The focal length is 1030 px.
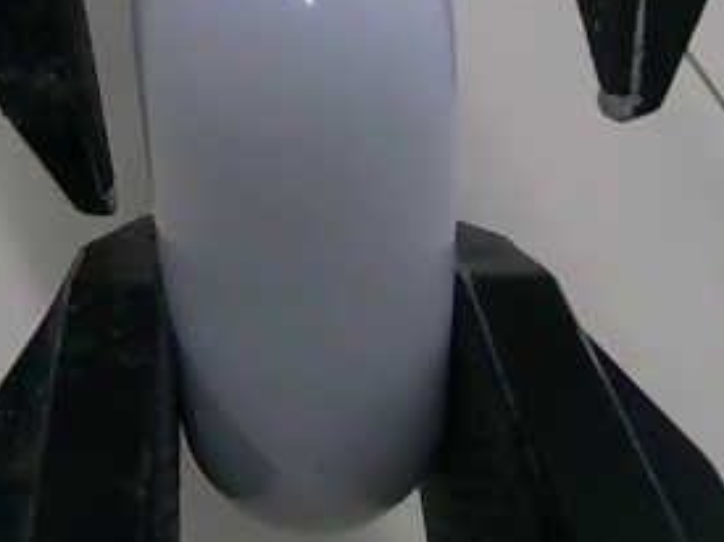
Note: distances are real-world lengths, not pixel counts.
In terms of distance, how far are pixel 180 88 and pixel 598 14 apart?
0.041 meters

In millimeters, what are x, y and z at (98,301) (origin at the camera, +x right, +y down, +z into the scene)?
(-19, 2, 73)

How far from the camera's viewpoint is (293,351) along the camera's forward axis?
70 millimetres

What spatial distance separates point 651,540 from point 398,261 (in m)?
0.022

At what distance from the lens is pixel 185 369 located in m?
0.075

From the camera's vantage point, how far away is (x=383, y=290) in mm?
71

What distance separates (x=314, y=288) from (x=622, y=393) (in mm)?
21

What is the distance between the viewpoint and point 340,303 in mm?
70

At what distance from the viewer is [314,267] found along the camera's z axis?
69 mm

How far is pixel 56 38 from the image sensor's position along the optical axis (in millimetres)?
73

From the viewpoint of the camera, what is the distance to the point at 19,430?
64mm

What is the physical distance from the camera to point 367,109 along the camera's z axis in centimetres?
6.7

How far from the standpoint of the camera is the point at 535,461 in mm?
66

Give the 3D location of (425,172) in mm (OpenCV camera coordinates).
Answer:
(4, -7, 72)

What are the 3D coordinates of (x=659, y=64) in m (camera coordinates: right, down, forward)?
(0.024, -0.017, 0.087)
